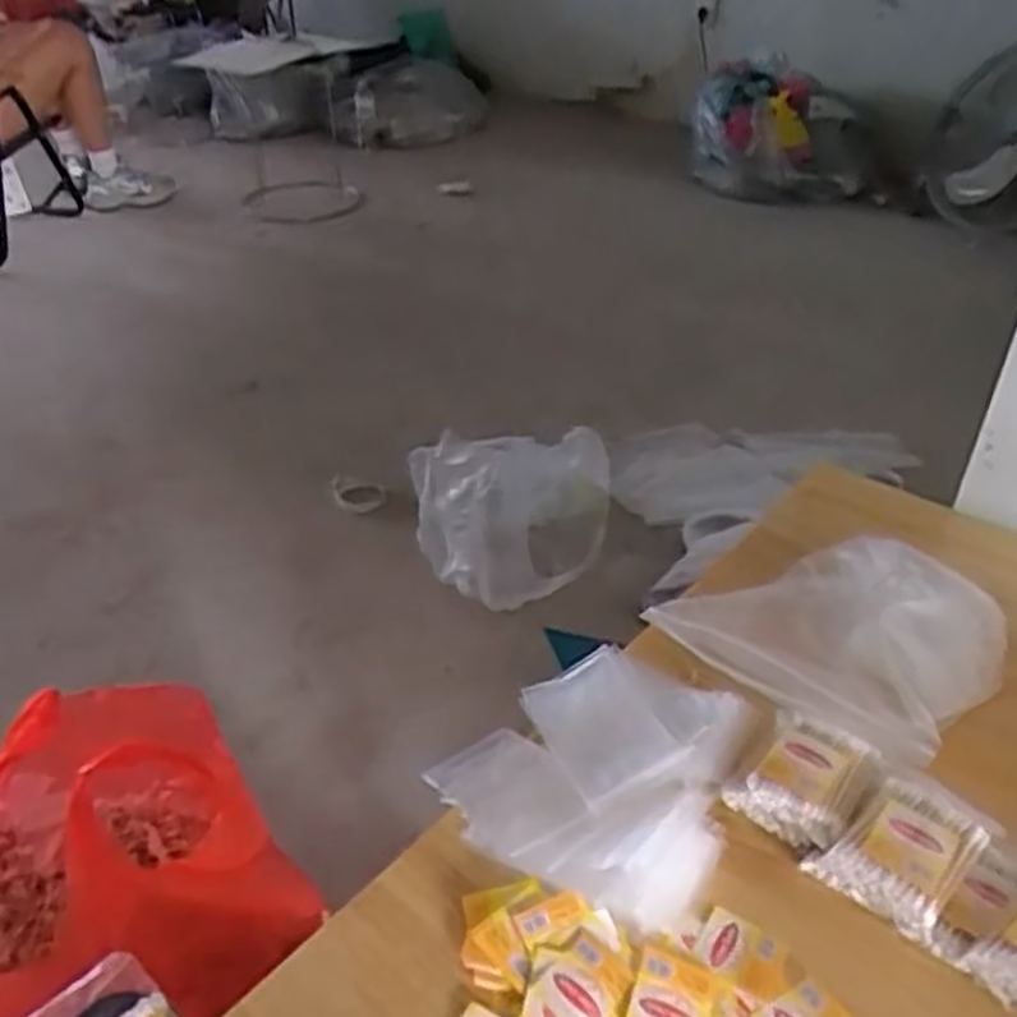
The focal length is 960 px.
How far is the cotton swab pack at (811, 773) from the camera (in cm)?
56.8
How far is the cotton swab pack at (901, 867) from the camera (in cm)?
53.0
